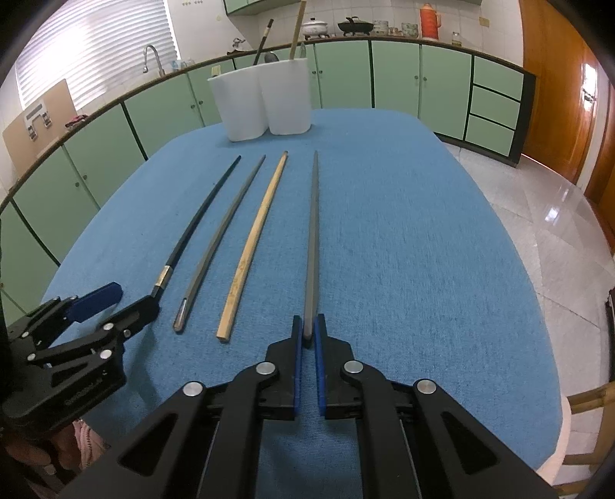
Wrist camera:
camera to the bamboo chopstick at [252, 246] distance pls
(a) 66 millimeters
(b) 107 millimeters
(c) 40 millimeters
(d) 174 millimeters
d
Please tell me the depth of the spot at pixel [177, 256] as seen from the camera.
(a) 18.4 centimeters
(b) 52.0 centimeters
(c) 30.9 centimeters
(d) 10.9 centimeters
a
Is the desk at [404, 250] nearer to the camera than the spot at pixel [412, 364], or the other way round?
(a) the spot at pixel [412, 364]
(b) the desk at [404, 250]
a
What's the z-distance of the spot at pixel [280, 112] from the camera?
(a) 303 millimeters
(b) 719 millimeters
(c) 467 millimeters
a
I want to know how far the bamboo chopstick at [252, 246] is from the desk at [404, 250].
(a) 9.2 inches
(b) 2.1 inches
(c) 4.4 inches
c
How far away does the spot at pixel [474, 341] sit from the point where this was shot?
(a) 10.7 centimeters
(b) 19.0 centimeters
a
